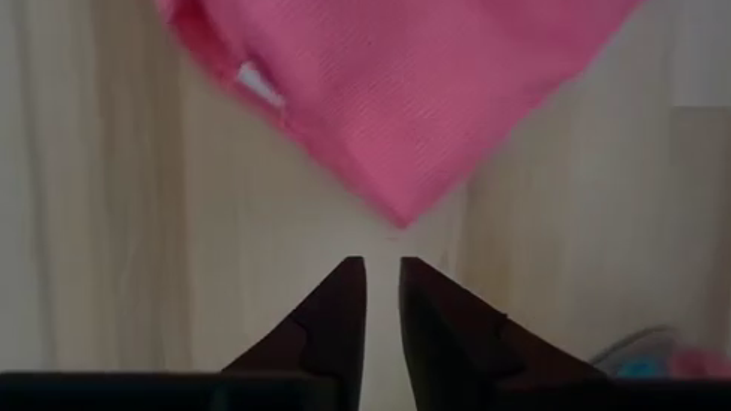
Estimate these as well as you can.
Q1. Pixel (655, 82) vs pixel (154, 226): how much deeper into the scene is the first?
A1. 0.036m

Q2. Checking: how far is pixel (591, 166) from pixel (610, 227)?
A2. 0.030m

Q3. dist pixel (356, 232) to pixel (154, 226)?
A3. 0.075m

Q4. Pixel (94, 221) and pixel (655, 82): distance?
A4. 0.230m

